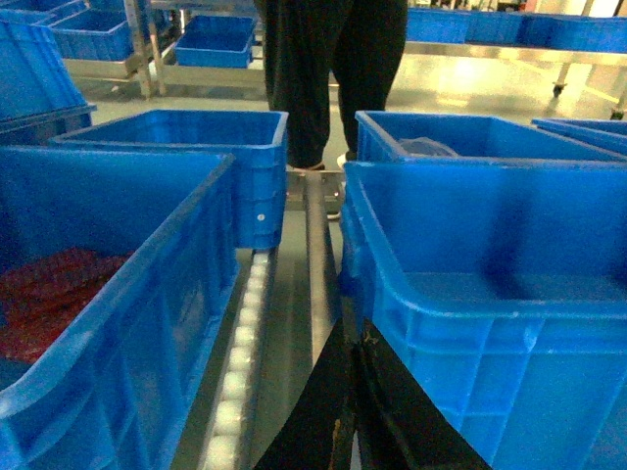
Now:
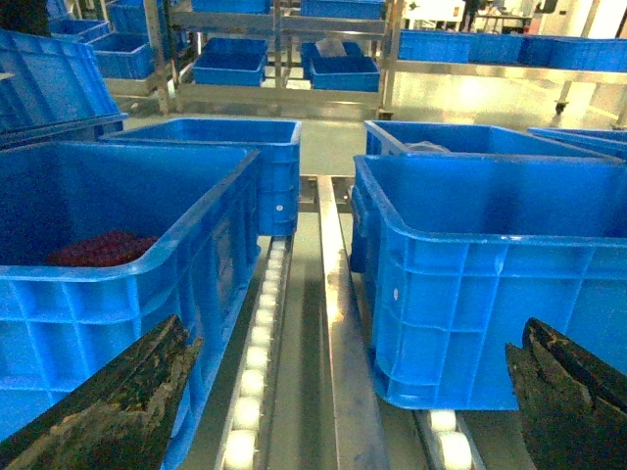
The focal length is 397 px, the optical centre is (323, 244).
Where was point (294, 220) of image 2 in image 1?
[278, 229]
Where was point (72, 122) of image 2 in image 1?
[25, 118]
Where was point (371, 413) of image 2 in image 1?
out of view
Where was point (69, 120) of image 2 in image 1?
[22, 116]
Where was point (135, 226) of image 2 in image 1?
[97, 241]
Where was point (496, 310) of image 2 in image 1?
[522, 391]
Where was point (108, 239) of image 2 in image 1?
[62, 259]
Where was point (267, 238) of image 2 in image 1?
[248, 250]
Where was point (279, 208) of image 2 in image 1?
[260, 217]
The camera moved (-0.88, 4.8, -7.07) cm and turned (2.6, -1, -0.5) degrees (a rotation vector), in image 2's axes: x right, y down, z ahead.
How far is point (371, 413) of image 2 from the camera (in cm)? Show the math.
Match in image 1: out of view, so can't triangulate
Estimated depth ≈ 30.8 cm
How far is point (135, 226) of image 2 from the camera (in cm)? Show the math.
Match in image 1: (97, 241)
Lens distortion: small
Corrected for the turn = (97, 241) rotated by (-2.6, 1, 0.5) degrees = (106, 257)
Shift in y = 257 − 226 = 31 px
Pixels from centre = 257 − 244 = 13 px
Depth = (focal length × move down − pixels from centre × move ahead) / shift = (397 × 4.8 − 13 × (-7.07)) / 31 = (1905.6 − (-91.91)) / 31 = 1997.51 / 31 = 64.4 cm
